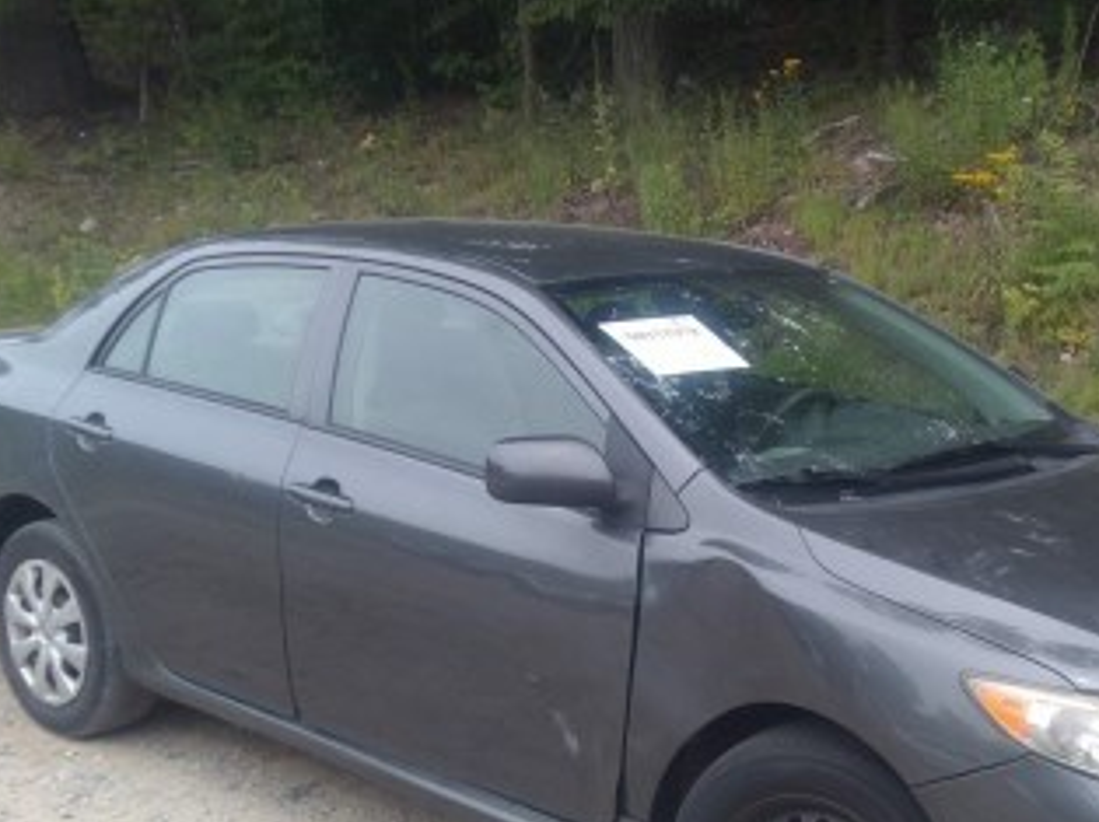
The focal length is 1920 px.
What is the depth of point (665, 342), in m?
4.691
